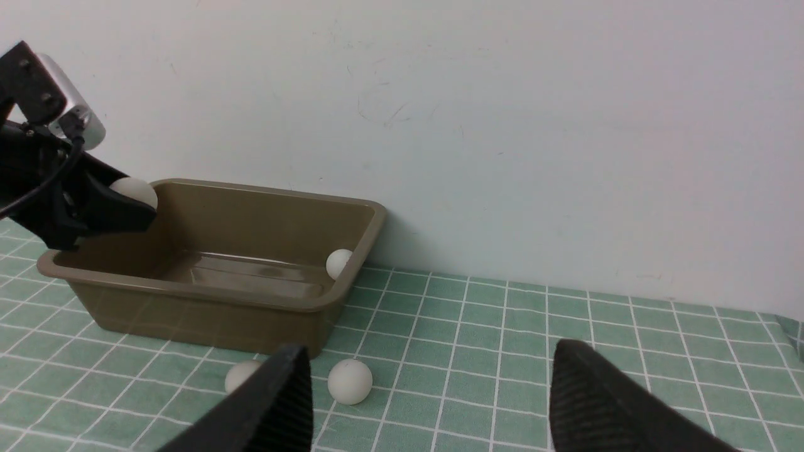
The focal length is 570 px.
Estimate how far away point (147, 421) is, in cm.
49.8
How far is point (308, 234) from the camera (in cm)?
70.3
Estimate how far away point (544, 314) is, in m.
0.652
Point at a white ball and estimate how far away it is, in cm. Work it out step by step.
Pixel: (350, 382)
Endpoints: (350, 359), (350, 404)
Size in pixels = 404 - 359 = 45 px
Actual size: about 3.9 cm
Depth = focal length * actual size / size in pixels = 570 * 3.9 / 45 = 49.4 cm
